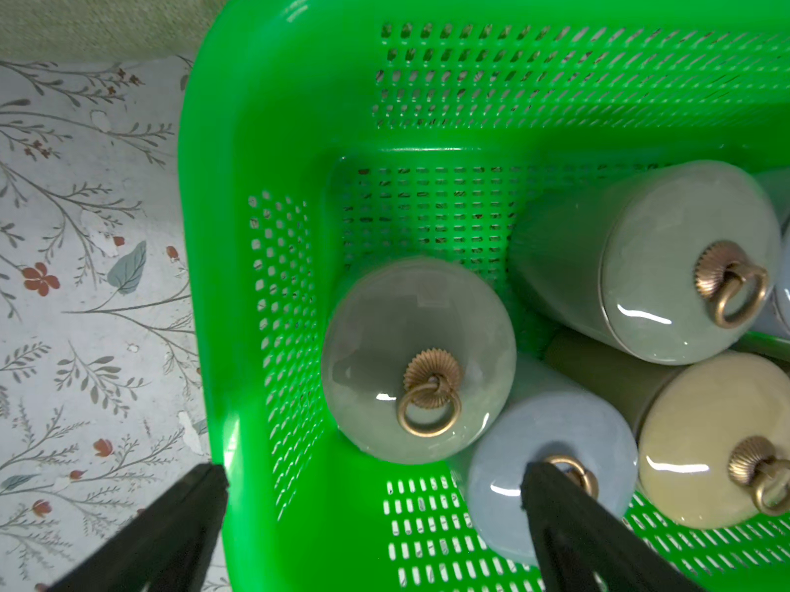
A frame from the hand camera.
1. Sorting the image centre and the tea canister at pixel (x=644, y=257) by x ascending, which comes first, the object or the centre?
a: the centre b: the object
a: the centre
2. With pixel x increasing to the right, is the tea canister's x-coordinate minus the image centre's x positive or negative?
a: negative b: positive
b: positive
